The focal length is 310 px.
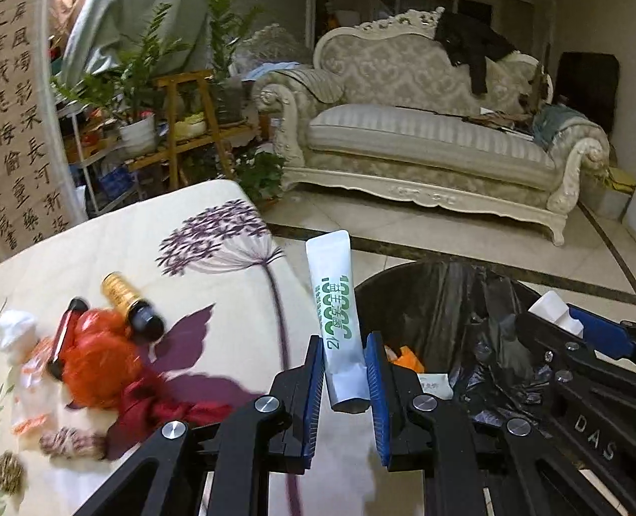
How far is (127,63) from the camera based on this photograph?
0.809 m

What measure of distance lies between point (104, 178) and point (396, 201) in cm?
148.3

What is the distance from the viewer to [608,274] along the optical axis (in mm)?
1107

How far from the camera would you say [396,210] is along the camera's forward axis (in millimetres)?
1558

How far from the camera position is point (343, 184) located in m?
1.553

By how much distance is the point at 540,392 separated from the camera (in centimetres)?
24.1

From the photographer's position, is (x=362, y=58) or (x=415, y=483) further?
(x=362, y=58)

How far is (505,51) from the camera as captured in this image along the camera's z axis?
141.8 cm

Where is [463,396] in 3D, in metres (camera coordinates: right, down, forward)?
(0.149, 0.145, 0.271)

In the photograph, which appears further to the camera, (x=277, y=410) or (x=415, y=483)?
(x=415, y=483)

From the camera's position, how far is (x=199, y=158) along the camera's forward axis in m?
1.214

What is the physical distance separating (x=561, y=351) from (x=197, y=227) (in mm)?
302

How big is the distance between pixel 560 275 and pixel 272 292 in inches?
58.46

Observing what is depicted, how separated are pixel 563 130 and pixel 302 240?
142.5 centimetres

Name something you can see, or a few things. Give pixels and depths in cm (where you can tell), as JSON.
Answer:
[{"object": "orange crumpled bag", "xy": [95, 366], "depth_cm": 12.2}, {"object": "white tissue", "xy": [15, 326]}, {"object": "dark red cloth", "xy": [160, 409], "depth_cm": 12.5}, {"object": "brown vial", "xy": [133, 301], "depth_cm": 18.3}, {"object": "bin", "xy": [441, 299], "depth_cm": 35.1}]

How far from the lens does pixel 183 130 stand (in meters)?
1.041

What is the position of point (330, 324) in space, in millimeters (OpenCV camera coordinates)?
(5, 27, 125)

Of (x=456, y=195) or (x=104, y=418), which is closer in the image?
(x=104, y=418)
